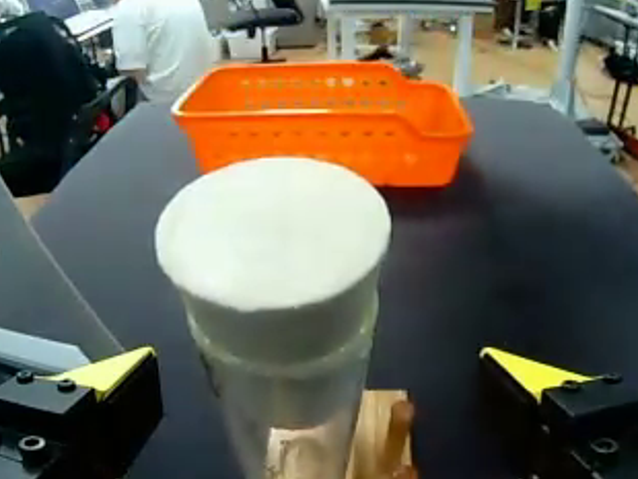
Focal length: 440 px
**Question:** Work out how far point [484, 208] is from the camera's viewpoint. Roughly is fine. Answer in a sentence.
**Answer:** From the viewpoint of this photo, point [484, 208] is 41 cm away.

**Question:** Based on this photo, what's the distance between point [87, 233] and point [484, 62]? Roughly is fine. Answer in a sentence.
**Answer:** Going straight from point [87, 233] to point [484, 62] covers 362 cm.

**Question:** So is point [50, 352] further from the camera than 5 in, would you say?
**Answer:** yep

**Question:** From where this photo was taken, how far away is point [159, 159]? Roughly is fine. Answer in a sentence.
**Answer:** In camera coordinates, point [159, 159] has a depth of 51 cm.

